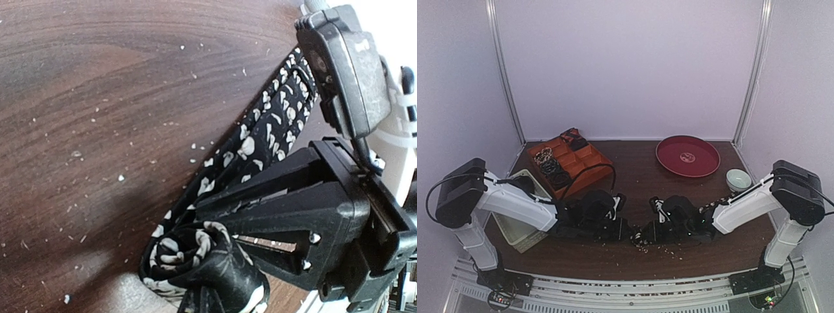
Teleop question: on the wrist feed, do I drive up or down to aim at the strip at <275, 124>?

up

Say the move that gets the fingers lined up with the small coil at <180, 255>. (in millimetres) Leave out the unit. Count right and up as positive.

-9, 13

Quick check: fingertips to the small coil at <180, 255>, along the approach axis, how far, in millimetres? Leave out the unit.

13

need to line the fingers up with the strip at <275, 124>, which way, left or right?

right

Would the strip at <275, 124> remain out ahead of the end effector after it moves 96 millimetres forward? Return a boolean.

True

